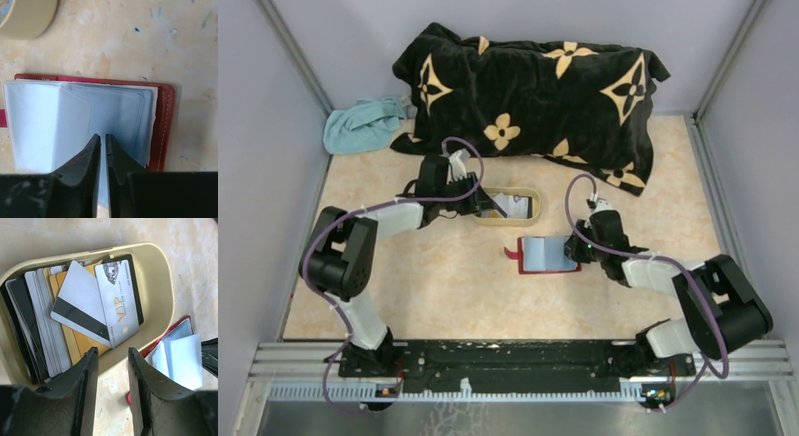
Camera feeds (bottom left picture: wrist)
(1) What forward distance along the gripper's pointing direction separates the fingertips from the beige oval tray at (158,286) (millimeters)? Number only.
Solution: 109
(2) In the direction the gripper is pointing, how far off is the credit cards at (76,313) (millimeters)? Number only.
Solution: 39
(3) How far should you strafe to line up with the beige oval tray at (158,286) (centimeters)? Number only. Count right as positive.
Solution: 5.4
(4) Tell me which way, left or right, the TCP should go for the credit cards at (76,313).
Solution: left
